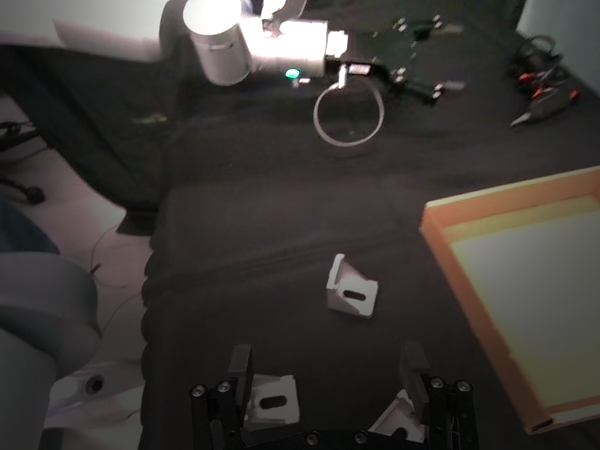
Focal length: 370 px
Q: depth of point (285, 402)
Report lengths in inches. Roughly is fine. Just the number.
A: 11
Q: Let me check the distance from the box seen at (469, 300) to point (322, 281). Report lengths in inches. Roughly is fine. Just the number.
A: 5
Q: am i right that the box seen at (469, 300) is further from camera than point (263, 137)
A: no
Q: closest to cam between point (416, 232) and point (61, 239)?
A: point (416, 232)
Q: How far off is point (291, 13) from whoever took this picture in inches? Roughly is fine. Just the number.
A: 15
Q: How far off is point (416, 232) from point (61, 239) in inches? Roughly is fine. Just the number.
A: 55
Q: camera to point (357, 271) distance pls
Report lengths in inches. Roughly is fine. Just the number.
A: 14
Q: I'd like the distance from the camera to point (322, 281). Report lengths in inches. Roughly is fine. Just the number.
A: 14
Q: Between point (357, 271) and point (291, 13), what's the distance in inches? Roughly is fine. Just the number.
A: 11
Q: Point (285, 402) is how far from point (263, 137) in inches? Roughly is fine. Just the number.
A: 13
